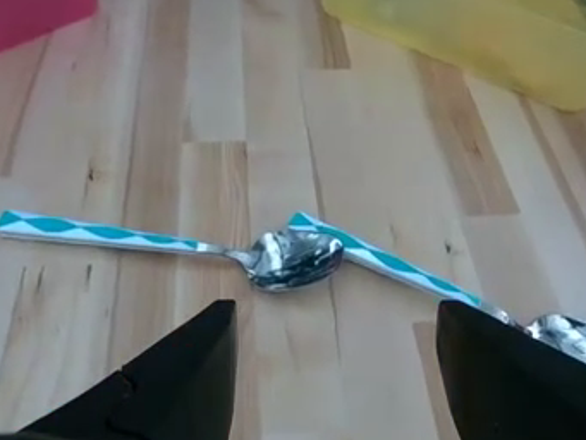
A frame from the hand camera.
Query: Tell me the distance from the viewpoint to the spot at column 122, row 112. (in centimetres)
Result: 39.9 centimetres.
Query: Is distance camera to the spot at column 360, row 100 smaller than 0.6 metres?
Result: Yes.
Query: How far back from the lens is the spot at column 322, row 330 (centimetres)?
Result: 30.3 centimetres.
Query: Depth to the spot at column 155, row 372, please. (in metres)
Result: 0.074 metres.
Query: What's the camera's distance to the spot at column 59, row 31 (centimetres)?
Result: 45.3 centimetres.
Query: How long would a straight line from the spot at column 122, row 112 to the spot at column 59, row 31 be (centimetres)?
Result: 11.6 centimetres.
